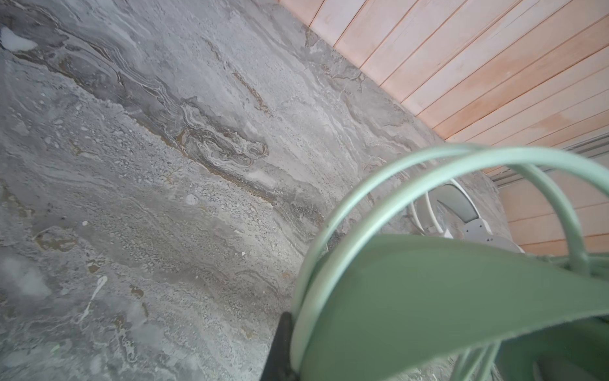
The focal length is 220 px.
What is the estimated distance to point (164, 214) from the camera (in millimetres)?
193

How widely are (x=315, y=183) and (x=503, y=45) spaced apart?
1.622 ft

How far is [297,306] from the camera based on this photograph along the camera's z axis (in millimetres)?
78

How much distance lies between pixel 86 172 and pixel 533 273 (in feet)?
0.880

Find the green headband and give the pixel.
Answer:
[430,301]

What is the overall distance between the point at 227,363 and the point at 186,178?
161 millimetres

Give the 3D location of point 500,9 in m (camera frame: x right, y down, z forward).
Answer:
(0.355, -0.305, 0.421)

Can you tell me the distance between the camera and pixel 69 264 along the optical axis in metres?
0.149

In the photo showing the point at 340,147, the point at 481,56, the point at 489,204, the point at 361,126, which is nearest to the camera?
the point at 340,147

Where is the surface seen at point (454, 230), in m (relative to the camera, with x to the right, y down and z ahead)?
(0.321, 0.081, 0.479)

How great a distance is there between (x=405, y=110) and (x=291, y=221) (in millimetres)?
435

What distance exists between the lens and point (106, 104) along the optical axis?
0.196m

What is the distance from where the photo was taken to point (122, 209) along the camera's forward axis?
177mm

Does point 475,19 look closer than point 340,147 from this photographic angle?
No

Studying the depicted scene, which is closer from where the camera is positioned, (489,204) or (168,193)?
(168,193)

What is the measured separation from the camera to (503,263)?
6.8 cm

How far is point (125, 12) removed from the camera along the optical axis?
0.236m

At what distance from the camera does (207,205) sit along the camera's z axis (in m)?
0.216
